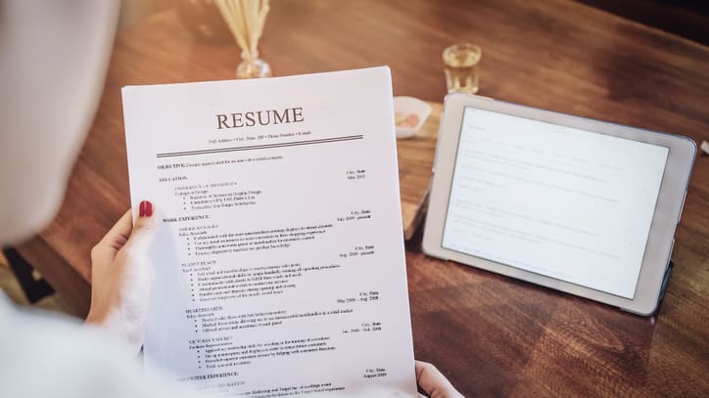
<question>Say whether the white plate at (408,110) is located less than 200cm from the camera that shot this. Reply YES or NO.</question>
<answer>YES.</answer>
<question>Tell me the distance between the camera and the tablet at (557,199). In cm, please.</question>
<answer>88.2cm.</answer>
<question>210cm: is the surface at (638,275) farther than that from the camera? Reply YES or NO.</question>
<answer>NO.</answer>
